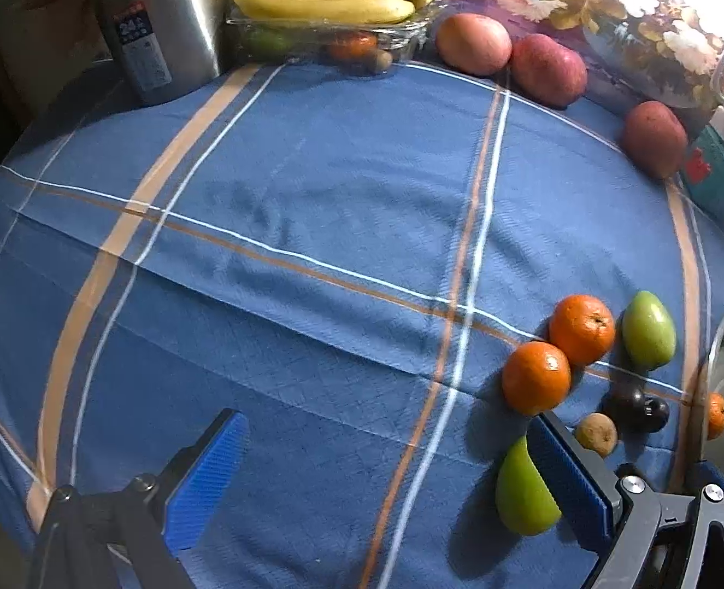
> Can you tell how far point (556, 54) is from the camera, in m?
Roughly 0.208 metres.
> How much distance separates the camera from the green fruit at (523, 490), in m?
Roughly 0.116 metres.
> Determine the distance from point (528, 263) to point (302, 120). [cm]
Roughly 18.7 centimetres.
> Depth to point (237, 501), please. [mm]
Roughly 136 millimetres.
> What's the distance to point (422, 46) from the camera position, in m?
Roughly 0.251 metres.
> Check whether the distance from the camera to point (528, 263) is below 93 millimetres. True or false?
False.
